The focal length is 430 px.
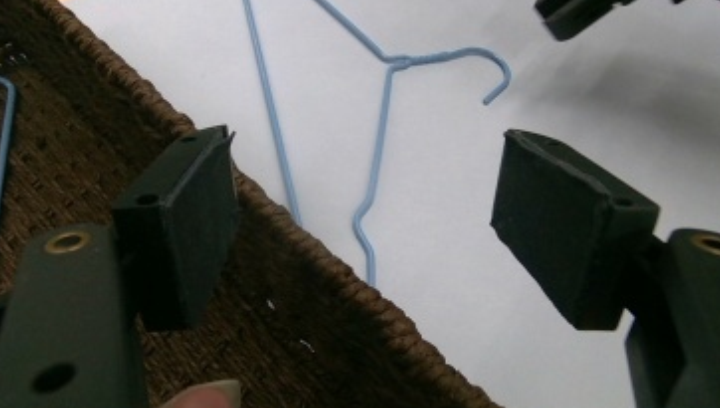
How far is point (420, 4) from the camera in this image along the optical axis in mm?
394

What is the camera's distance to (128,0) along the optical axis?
35.1 centimetres

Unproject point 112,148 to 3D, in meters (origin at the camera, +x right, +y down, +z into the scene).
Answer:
(-0.159, -0.036, 0.269)

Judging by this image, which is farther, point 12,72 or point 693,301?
point 12,72

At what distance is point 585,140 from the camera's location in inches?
13.06

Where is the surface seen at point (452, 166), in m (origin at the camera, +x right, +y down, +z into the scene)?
(0.064, -0.026, 0.302)

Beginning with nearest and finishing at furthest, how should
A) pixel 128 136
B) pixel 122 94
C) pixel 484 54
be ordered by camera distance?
pixel 122 94 → pixel 128 136 → pixel 484 54

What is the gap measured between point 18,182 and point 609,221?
303 millimetres

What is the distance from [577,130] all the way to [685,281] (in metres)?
0.301

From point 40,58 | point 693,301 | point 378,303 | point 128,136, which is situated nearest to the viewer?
point 693,301

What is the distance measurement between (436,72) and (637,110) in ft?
0.545

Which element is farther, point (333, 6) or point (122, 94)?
point (333, 6)

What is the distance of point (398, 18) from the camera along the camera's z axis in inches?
14.96

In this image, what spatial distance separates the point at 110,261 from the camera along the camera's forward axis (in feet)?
0.227

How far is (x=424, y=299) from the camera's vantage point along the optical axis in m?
0.249

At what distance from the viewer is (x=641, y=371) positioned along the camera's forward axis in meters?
0.074

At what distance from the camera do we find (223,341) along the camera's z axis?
0.715 ft

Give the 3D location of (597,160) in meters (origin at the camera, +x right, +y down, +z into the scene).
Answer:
(0.174, -0.032, 0.323)

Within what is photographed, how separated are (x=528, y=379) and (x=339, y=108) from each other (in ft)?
0.692

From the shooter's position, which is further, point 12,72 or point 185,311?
point 12,72

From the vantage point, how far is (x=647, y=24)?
42.0cm

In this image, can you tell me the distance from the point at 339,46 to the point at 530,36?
6.88 inches

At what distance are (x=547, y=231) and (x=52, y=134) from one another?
11.81 inches
